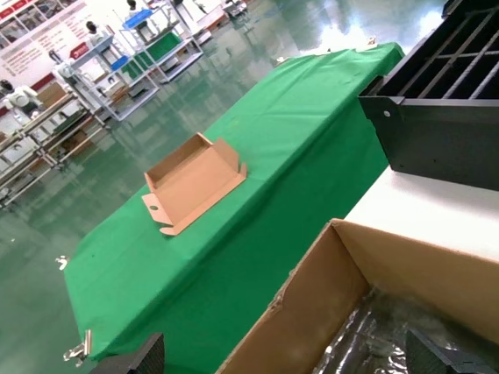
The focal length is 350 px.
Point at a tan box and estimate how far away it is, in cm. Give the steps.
Location: (199, 172)
Endpoints: (150, 213), (231, 147)
Span in pixels = sqrt((231 - 150)^2 + (213 - 147)^2) = 104 px
Actual span: about 29.6 cm
Depth = focal length * actual span / span in pixels = 350 * 29.6 / 104 = 99.6 cm
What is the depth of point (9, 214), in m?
5.80
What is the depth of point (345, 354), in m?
0.40
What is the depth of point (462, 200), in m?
0.51
